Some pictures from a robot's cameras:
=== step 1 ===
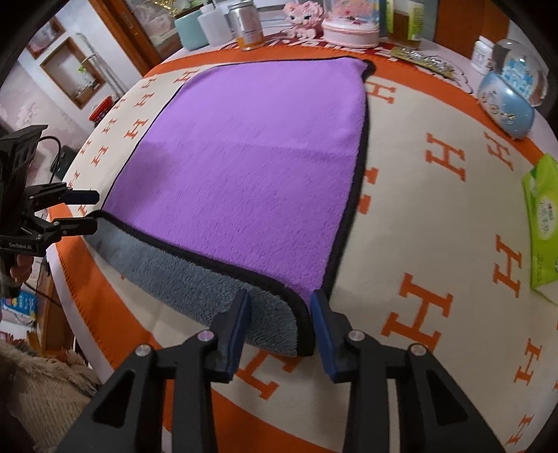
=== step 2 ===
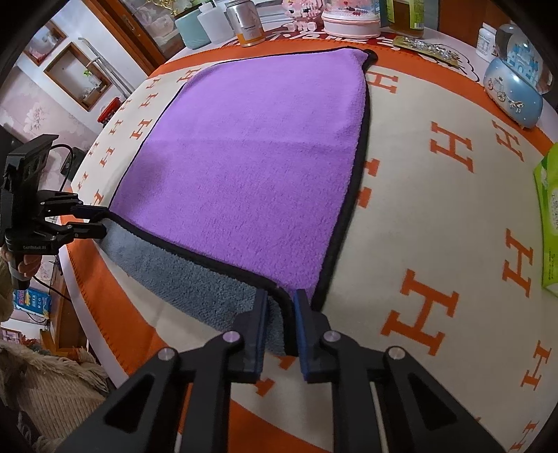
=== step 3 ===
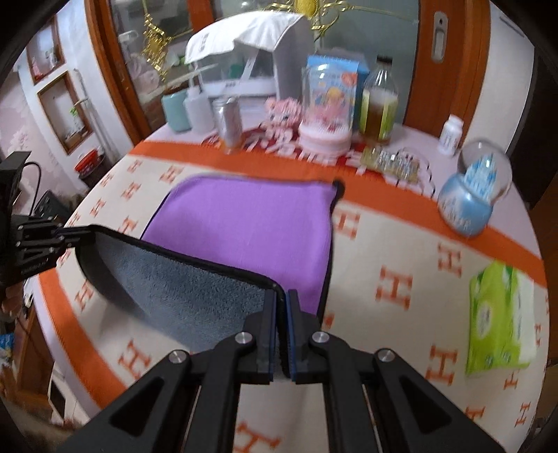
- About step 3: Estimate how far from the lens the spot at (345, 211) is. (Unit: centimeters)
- 29.8 centimetres
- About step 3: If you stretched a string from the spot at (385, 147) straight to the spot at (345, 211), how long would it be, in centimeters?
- 23.0 centimetres
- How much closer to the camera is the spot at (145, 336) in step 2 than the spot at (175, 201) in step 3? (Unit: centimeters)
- 17.4 centimetres
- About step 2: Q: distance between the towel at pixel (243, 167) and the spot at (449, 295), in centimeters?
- 18.7 centimetres
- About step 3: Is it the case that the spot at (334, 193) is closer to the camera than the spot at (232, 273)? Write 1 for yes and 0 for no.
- 0
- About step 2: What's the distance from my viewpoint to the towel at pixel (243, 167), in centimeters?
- 17.2 centimetres
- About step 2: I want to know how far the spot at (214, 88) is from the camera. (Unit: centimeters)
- 23.3 centimetres
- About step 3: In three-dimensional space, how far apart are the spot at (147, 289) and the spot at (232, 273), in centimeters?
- 10.5 centimetres
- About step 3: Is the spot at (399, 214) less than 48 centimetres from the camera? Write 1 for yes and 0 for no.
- 1
